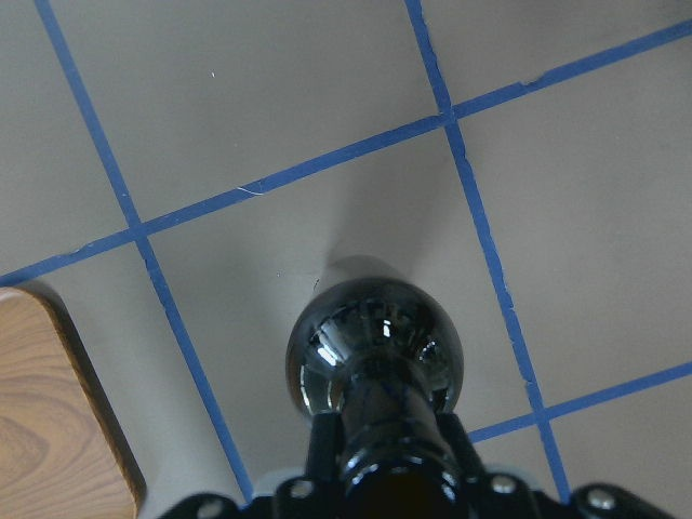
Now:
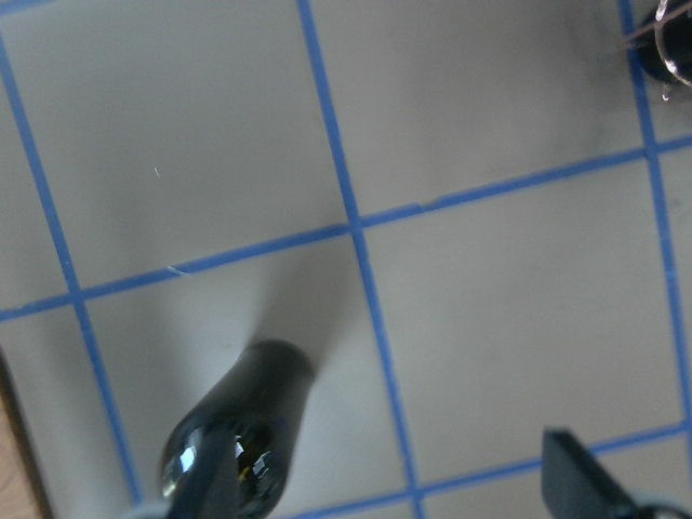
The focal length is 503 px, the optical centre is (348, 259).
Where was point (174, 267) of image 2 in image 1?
[245, 188]
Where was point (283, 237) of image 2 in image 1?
[366, 139]
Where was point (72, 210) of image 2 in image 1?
[124, 133]
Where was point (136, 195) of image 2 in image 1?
[194, 107]
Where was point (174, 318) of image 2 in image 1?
[249, 246]
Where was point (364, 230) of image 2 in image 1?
[459, 121]
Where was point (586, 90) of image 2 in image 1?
out of view
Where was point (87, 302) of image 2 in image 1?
[150, 237]
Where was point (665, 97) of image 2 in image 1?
out of view
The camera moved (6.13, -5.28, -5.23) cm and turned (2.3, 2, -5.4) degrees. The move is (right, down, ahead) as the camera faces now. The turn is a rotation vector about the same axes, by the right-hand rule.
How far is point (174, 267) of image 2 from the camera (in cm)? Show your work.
Match in image 1: (245, 188)
Lens distortion: small
With the camera's turn undone = (245, 188) rotated by (-2.3, -2, 5.4) degrees = (233, 198)
Disparity in y = 198 - 267 = -69 px
Pixels from centre = 198 - 259 = -61 px
Depth = (focal length * move down - pixels from centre * move ahead) / disparity = (503 * (-5.28) - (-61) * (-5.23)) / (-69) = (-2655.84 - 319.03) / (-69) = -2974.87 / (-69) = 43.1 cm
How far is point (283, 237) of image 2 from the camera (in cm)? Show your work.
Match in image 1: (366, 139)
Lens distortion: small
With the camera's turn undone = (366, 139) rotated by (-2.3, -2, 5.4) degrees = (359, 162)
Disparity in x = 359 - 283 = 76 px
Pixels from centre = 359 - 348 = 11 px
Depth = (focal length * move right - pixels from centre * move ahead) / disparity = (503 * 6.13 - 11 * (-5.23)) / 76 = (3083.39 - (-57.53)) / 76 = 3140.92 / 76 = 41.3 cm
